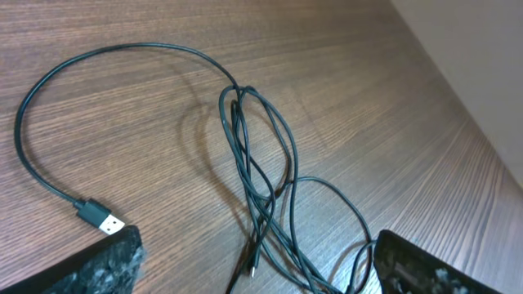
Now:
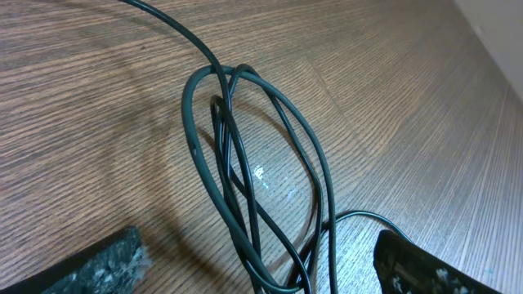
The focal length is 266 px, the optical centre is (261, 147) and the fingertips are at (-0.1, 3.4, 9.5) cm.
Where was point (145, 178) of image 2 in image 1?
[196, 138]
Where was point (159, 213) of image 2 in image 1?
[202, 155]
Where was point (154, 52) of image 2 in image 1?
[203, 77]
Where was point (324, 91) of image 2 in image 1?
[300, 106]
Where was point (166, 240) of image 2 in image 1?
[204, 168]
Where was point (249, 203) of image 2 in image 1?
[246, 157]
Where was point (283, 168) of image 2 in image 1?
[269, 146]
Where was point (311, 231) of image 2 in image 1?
[282, 182]
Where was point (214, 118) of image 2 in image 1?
[232, 112]
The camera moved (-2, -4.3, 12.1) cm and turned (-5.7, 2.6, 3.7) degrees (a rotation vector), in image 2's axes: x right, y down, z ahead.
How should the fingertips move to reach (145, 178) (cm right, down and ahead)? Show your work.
Match in image 1: (196, 138)
Lens distortion: small
Corrected for the turn = (196, 138) rotated by (5.7, -2.6, -3.7) degrees = (181, 116)
Shift in y = 116 - 178 = -62 px
Pixels from centre = 116 - 147 = -31 px
Depth = (focal length * move down - pixels from centre * move ahead) / shift = (266 * (-4.3) - (-31) * 12.1) / (-62) = (-1143.8 - (-375.1)) / (-62) = -768.7 / (-62) = 12.4 cm
Right of the camera = (x - centre x) * depth / focal length = (145 - 261) * 12.4 / 266 = -5.4 cm
Down from the camera = (y - centre y) * depth / focal length = (178 - 147) * 12.4 / 266 = 1.4 cm
From the fingertips = (right, down, depth) - fingertips = (-5.4, 1.4, 12.4) - (-0.1, 3.4, 9.5) = (-5.3, -2.0, 2.9) cm
Would closing now pinch that exact spot? no
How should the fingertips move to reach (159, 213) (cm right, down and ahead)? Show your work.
Match in image 1: (202, 155)
Lens distortion: small
Corrected for the turn = (202, 155) rotated by (5.7, -2.6, -3.7) degrees = (189, 133)
Shift in y = 133 - 213 = -80 px
Pixels from centre = 133 - 147 = -14 px
Depth = (focal length * move down - pixels from centre * move ahead) / shift = (266 * (-4.3) - (-14) * 12.1) / (-80) = (-1143.8 - (-169.4)) / (-80) = -974.4 / (-80) = 12.2 cm
Right of the camera = (x - centre x) * depth / focal length = (159 - 261) * 12.2 / 266 = -4.7 cm
Down from the camera = (y - centre y) * depth / focal length = (213 - 147) * 12.2 / 266 = 3.0 cm
From the fingertips = (right, down, depth) - fingertips = (-4.7, 3.0, 12.2) - (-0.1, 3.4, 9.5) = (-4.6, -0.4, 2.7) cm
Would closing now pinch that exact spot? no
